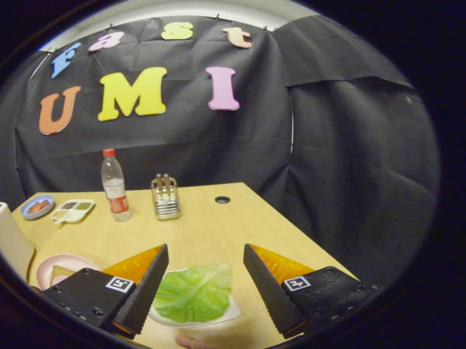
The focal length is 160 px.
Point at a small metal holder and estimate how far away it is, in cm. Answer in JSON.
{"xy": [164, 189], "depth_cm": 39.6}
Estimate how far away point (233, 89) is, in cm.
68.7
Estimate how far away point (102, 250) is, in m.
0.249
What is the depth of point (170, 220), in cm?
42.4
